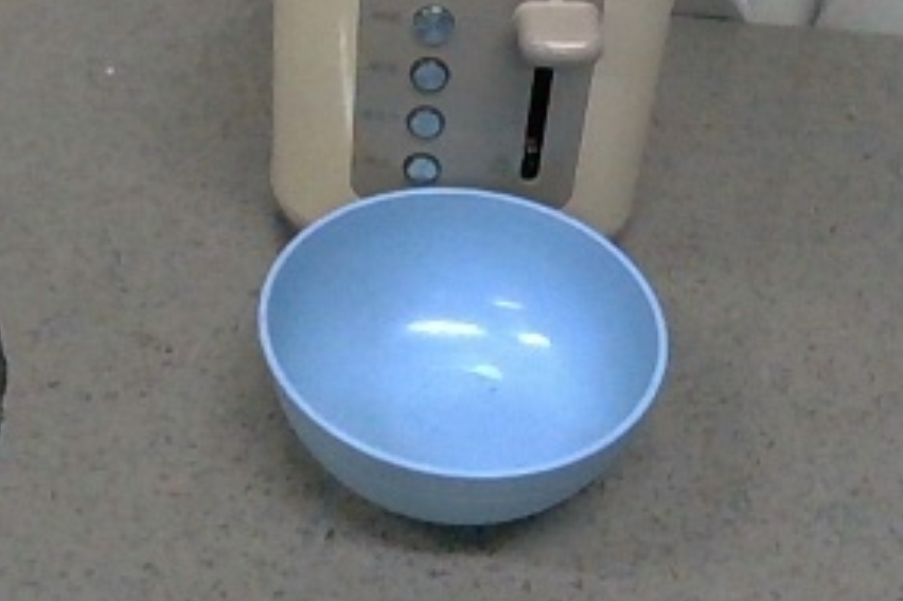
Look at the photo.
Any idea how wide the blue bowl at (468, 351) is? 12.9 cm
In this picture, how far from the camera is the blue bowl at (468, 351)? 47.6 cm
